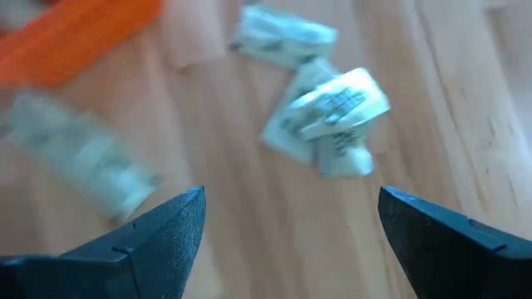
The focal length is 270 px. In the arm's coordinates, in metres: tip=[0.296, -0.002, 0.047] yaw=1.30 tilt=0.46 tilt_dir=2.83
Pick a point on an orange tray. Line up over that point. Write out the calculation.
Orange tray: at (48, 50)
Spot straight below the gripper: (285, 190)
Gap right in the image ≈ -0.115 m
Gap up in the image ≈ 0.067 m
Image right, in the arm's axes = (cos(yaw), sin(yaw)) = (cos(1.30), sin(1.30)) = (0.267, 0.964)
Image up, in the arm's axes = (-sin(yaw), cos(yaw)) = (-0.964, 0.267)
Move = gap right × image right + gap up × image up = -0.115 × (0.267, 0.964) + 0.067 × (-0.964, 0.267) = (-0.095, -0.093) m
Goal = tip + move = (0.296, -0.002) + (-0.095, -0.093) = (0.201, -0.095) m
Length of the move = √((-0.095)² + (-0.093)²) = 0.133 m
Lined up before the move (within 0.02 m)? 0.133 ≥ 0.02, so no
